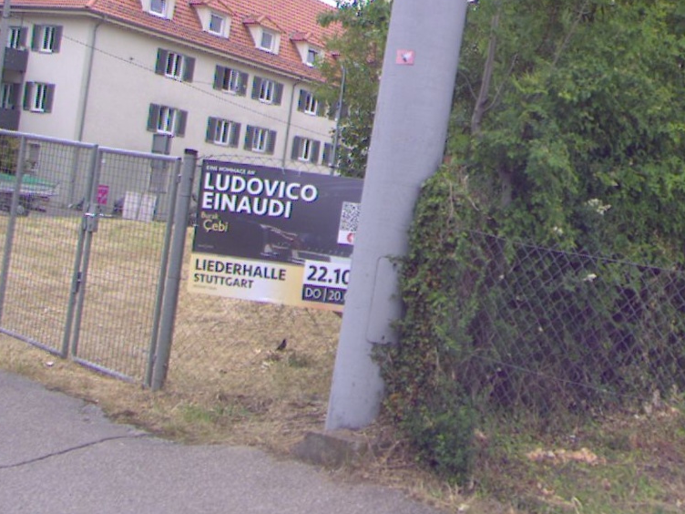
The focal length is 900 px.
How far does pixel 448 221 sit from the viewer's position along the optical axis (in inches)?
180

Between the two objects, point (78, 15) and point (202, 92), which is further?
point (202, 92)

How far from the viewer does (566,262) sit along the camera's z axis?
17.0 ft

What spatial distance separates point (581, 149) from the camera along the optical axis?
17.9ft

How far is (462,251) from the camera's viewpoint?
4.51 m

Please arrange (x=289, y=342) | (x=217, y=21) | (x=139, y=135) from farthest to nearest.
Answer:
(x=217, y=21)
(x=139, y=135)
(x=289, y=342)

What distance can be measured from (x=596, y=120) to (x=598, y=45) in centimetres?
55

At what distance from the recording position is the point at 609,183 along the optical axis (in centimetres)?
523

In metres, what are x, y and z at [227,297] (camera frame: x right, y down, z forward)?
(-0.71, 0.25, 6.03)

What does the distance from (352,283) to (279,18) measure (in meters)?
55.1

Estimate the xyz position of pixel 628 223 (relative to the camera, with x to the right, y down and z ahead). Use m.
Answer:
(1.80, -0.20, 5.44)

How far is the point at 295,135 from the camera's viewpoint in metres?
57.5

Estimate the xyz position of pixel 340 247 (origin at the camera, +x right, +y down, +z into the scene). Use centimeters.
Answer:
(0, -6, 584)

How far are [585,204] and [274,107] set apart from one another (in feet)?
169

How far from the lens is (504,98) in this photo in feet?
18.3

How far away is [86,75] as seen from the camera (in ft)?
153

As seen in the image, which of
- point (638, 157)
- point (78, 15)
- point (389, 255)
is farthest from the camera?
point (78, 15)

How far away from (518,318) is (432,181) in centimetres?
102

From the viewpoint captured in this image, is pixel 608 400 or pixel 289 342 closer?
pixel 608 400

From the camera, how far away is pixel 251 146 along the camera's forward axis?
5495 centimetres

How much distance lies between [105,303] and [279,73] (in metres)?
46.1

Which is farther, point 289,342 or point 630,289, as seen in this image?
point 289,342

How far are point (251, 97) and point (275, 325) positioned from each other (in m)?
46.4
